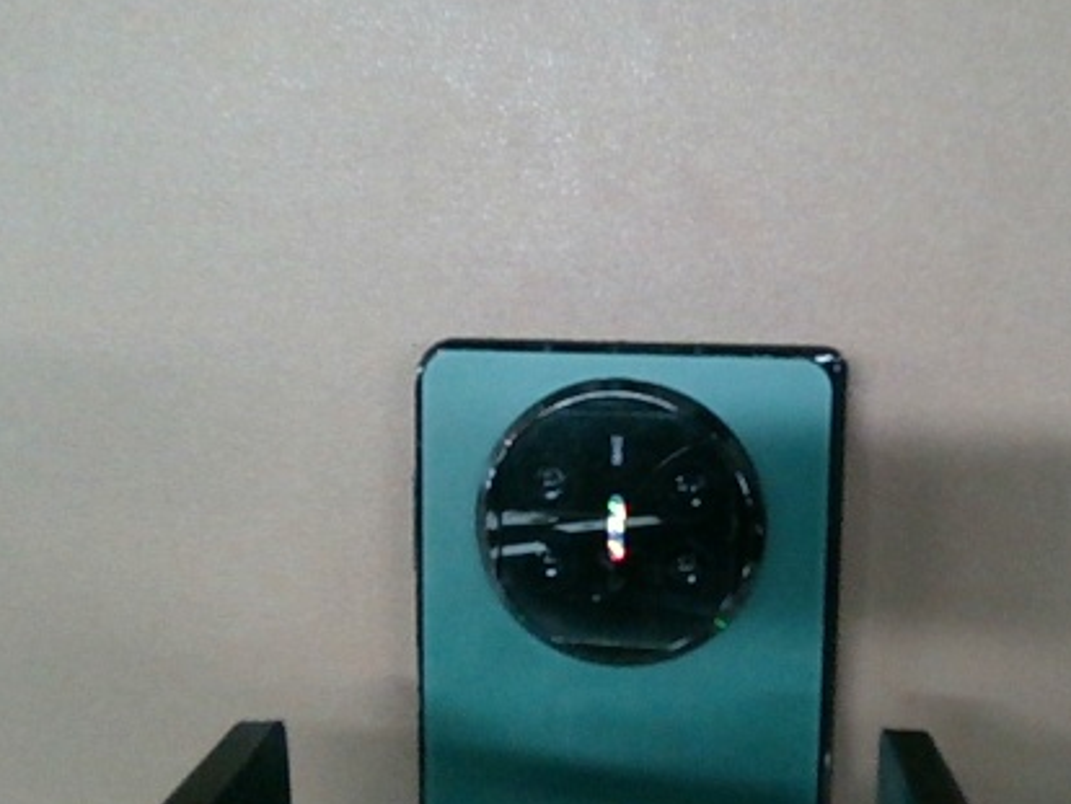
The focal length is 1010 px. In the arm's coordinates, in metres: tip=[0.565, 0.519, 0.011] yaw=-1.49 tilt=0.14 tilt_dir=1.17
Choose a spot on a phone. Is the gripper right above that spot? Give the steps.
Phone: at (632, 502)
Spot straight below the gripper: (599, 737)
Offset right in the picture: about 0.007 m
Offset up in the picture: about 0.042 m
Picture right, in the arm's axes = (cos(yaw), sin(yaw)) = (cos(-1.49), sin(-1.49)) = (0.081, -0.997)
Picture up, in the arm's axes = (-sin(yaw), cos(yaw)) = (0.997, 0.081)
Move = offset right * picture right + offset up * picture up = 0.007 * (0.081, -0.997) + 0.042 * (0.997, 0.081) = (0.042, -0.004) m
New position = tip + move = (0.565, 0.519) + (0.042, -0.004) = (0.607, 0.515) m
Distance to move = sqrt(0.042^2 + (-0.004)^2) = 0.042 m
Lined up (within 0.02 m)? 0.042 >= 0.02, so no
